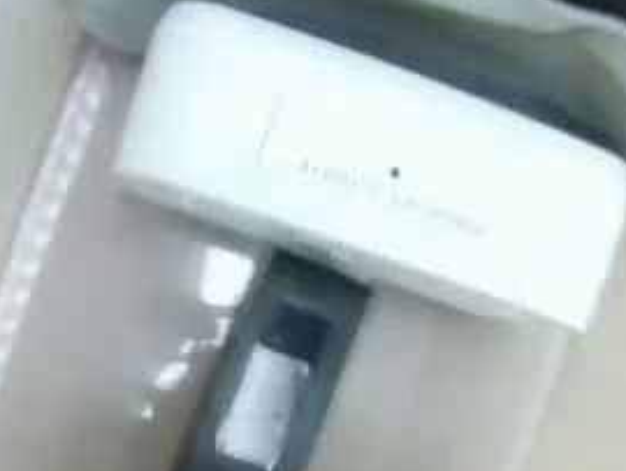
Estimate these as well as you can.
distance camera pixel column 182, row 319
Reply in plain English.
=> Close to 27.0 centimeters.
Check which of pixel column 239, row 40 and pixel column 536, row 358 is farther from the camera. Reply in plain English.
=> The farther one is pixel column 536, row 358.
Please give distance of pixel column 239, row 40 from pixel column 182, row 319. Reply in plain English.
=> About 10.3 centimeters.
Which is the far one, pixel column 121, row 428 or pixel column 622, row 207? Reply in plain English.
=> My answer is pixel column 121, row 428.
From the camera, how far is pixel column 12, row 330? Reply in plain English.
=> I'd say 26.1 centimeters.
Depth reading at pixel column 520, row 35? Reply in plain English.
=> Pixel column 520, row 35 sits about 20.6 centimeters away.
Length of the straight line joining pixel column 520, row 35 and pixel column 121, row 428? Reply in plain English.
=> They're about 17.2 centimeters apart.
